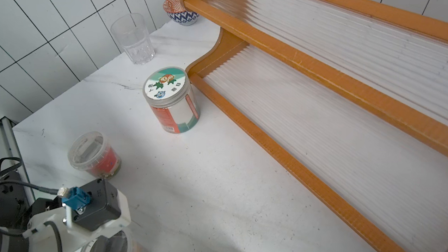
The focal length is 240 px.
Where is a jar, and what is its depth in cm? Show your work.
Location: (166, 88)
Edges: (153, 112), (191, 89)
Size in the image = sqrt((191 - 153)^2 + (112 - 89)^2) = 44 px
Actual size ≈ 7.7 cm
Distance from the camera = focal length * actual size / size in the image = 240 * 7.7 / 44 = 42.0 cm
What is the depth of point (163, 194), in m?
0.394
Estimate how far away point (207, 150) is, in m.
0.426
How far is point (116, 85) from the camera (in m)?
0.591
